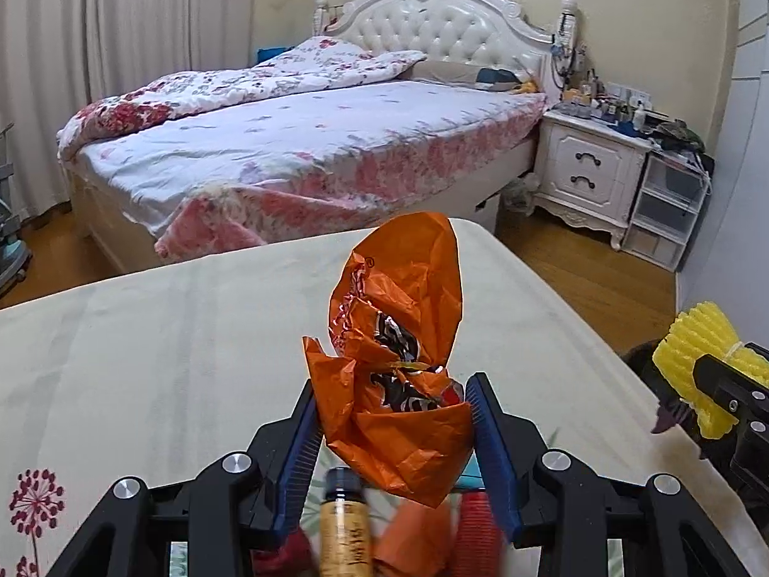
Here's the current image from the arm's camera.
### The nightstand located at (587, 166) is how far from the camera (inches)? Number only.
62.2

### Which is the closer of the two, the orange plastic bag located at (395, 416) or the small brown bottle?
orange plastic bag

### From where this photo was taken, how far away is the cream floral cloth (inches)? Number only.
9.4

### I'd like to know the width of the orange plastic bag located at (395, 416). (in inches) Number only.
1.6

